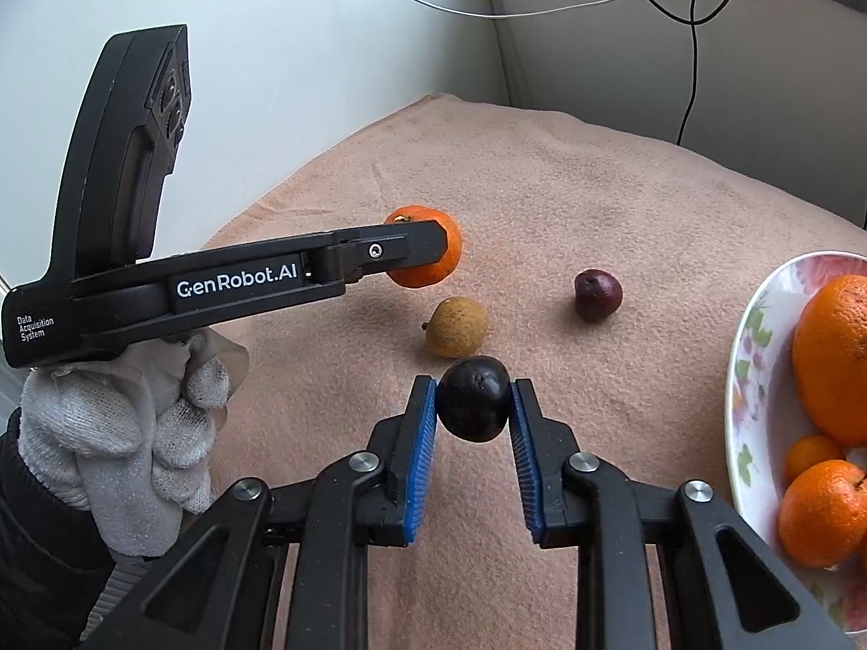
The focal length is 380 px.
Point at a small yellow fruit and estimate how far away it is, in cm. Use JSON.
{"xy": [457, 327], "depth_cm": 16.8}
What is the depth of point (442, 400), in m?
0.111
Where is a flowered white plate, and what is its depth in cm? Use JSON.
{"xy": [765, 417], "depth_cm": 10.8}
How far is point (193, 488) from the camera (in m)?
0.109
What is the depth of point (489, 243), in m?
0.227
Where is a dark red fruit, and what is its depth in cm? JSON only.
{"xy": [598, 290], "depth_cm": 16.7}
